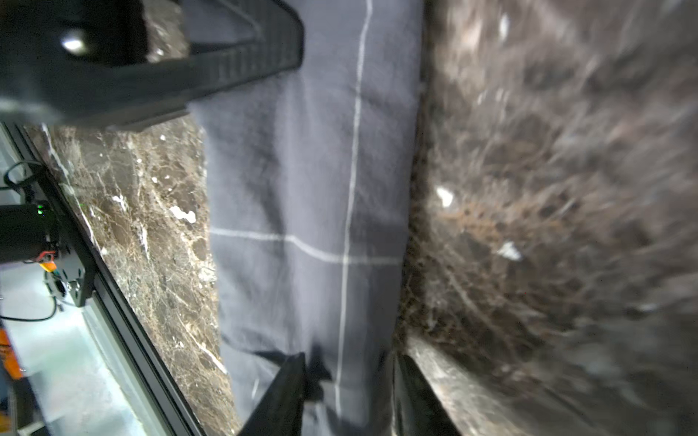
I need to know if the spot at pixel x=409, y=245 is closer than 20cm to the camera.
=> yes
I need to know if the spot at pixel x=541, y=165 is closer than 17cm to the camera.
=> yes
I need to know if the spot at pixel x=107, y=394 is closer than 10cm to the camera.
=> no
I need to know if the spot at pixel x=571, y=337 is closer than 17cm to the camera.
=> yes
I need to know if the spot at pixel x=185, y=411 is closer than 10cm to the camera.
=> no
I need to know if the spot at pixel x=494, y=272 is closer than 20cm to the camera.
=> yes
